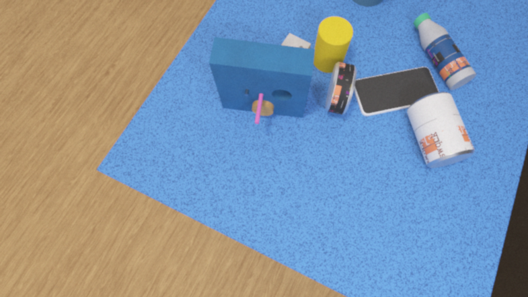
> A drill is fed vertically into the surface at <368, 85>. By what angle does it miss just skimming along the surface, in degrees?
Roughly 90°
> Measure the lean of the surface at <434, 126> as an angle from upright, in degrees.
Roughly 51°
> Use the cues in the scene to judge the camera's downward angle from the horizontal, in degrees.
Roughly 70°
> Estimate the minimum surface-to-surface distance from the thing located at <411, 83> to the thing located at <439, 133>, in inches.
Roughly 0.4 inches
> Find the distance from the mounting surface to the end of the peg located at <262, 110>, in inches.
Roughly 0.4 inches
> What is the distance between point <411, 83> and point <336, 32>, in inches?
Roughly 7.0 inches
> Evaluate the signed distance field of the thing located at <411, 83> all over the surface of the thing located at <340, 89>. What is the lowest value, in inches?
Roughly 0.6 inches
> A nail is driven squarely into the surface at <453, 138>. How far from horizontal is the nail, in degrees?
Roughly 80°
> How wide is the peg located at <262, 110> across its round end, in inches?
Roughly 1.4 inches
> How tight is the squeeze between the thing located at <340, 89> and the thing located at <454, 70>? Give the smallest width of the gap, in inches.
Roughly 6.6 inches
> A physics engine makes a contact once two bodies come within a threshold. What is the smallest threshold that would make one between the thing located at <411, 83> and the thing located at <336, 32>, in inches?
Roughly 1.5 inches
